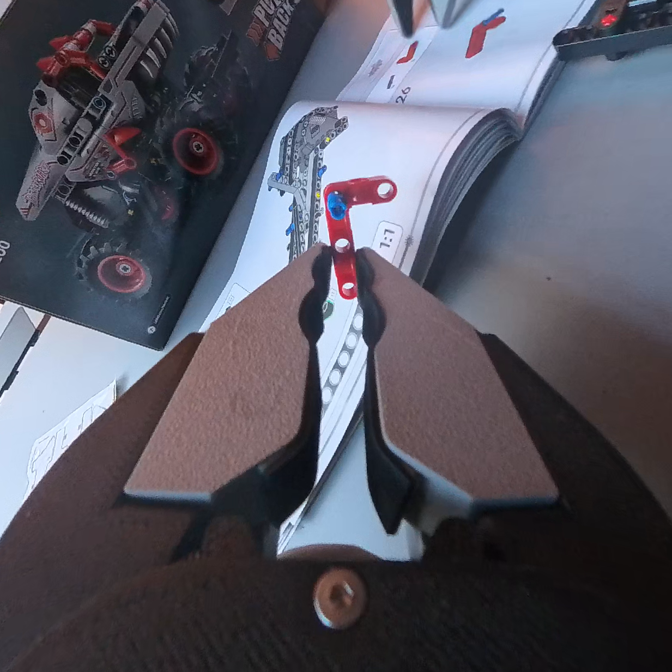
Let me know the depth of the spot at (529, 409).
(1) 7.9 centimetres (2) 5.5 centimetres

1

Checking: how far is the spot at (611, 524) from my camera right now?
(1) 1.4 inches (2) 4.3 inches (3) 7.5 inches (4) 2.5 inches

4

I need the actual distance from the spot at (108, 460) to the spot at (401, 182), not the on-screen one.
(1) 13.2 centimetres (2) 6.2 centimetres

1

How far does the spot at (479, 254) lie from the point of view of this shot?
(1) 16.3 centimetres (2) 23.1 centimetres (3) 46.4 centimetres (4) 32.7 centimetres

1

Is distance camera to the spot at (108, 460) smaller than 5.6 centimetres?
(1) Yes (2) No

2

